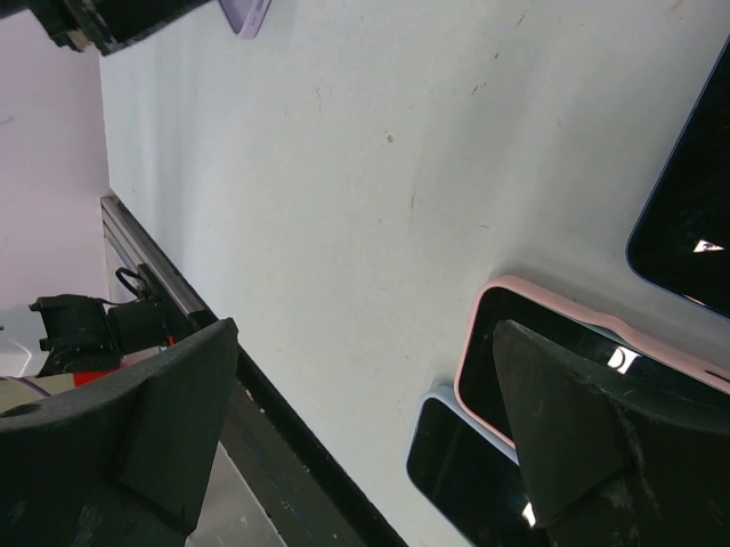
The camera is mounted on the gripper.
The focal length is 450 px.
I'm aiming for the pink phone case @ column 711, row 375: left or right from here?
right
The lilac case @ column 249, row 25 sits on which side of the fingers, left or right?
left
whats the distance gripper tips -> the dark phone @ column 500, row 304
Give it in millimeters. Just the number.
75
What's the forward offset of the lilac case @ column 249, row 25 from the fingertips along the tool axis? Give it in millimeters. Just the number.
252
